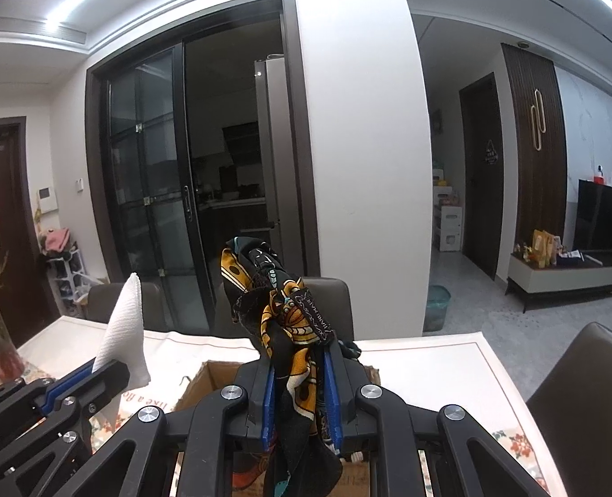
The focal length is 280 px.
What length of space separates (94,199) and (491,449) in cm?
220.2

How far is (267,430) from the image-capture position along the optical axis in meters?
0.066

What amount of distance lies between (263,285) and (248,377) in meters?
0.039

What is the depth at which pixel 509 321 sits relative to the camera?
1.690 meters

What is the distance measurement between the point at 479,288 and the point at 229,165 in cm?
345.9

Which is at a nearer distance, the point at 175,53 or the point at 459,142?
the point at 175,53

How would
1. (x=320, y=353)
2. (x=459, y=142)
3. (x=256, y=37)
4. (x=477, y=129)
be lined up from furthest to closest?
(x=459, y=142) → (x=477, y=129) → (x=256, y=37) → (x=320, y=353)

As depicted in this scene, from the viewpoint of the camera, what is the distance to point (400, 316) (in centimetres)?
148.6

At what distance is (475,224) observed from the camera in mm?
2866

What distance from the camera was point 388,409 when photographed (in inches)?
2.69

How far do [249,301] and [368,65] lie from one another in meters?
1.421

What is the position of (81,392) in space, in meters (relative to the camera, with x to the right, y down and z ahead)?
(-0.112, 0.069, 0.089)

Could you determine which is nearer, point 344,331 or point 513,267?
point 344,331

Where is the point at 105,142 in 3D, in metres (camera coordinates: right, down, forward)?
(-1.419, -0.794, 1.492)

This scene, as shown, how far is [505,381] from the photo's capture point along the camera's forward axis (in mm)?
392

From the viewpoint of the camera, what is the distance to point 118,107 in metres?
1.427

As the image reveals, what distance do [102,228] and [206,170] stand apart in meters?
2.296

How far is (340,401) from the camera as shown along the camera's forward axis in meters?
0.073

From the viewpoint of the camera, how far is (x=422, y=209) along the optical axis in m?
1.303

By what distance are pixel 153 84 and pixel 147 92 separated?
0.068 m

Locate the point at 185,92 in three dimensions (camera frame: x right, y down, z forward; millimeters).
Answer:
(-724, -967, 1376)

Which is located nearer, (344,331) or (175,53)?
(344,331)

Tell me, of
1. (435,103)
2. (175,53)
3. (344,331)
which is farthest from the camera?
(435,103)
